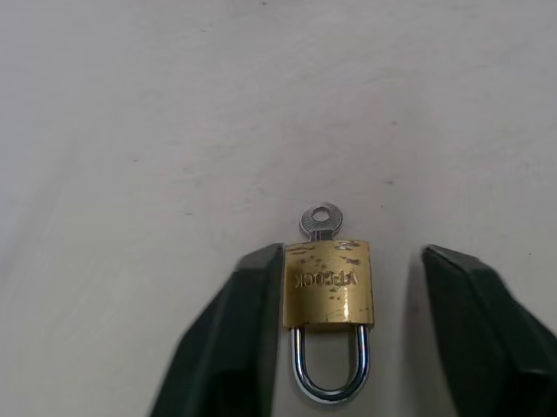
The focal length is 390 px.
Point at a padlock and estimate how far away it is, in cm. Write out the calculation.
Location: (326, 277)
Opposite edges: (328, 203), (328, 403)
Size in pixels = 403 - 203 = 200 px
Physical size: about 5.4 cm
Depth = focal length * physical size / size in pixels = 390 * 5.4 / 200 = 10.5 cm
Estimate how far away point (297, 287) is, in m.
0.10
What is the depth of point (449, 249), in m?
0.11
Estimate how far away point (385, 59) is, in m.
0.14
